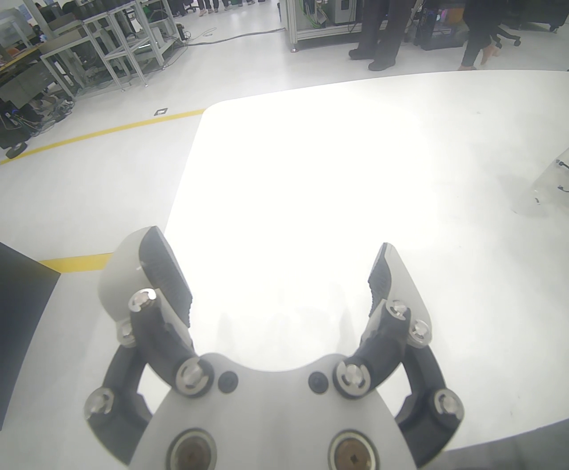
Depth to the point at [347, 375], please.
56 mm

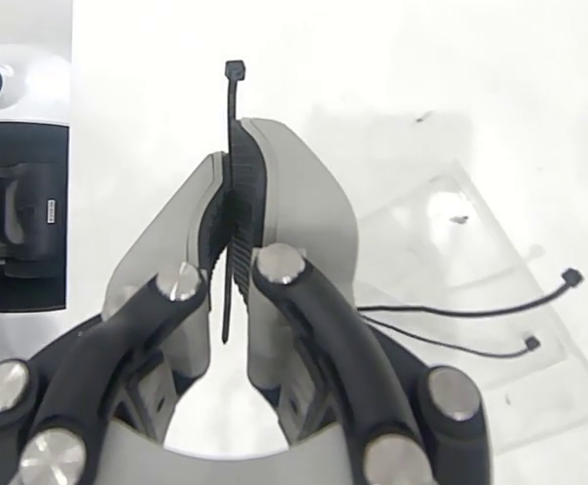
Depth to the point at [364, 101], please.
208 mm

